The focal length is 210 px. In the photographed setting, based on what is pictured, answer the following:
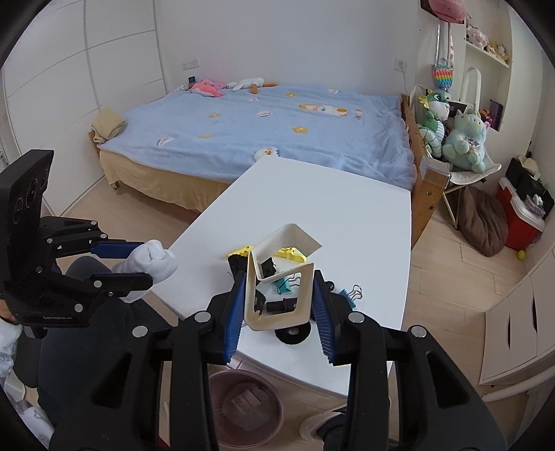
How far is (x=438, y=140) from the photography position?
2.581 feet

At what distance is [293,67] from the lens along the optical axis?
1.269 m

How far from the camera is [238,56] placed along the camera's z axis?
135.1cm

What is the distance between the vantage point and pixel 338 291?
24.7 cm

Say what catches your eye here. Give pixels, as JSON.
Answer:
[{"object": "yellow plastic clip", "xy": [295, 255]}]

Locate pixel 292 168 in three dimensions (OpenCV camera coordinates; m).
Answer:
(0.032, -0.121, 0.445)

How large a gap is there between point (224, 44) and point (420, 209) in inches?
75.91

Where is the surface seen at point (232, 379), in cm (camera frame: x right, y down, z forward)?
(-11.9, 40.7, 44.5)

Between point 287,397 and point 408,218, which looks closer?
point 408,218

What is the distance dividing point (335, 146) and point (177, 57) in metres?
2.100

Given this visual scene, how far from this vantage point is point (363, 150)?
0.652m

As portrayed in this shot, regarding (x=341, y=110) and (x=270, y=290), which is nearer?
(x=270, y=290)

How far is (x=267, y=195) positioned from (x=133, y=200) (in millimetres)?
1287

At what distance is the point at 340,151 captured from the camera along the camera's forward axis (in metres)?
0.639

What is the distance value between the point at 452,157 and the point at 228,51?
1.831m

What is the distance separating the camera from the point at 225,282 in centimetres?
26.4

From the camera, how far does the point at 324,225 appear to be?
32.4cm

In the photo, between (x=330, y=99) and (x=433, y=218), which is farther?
(x=330, y=99)
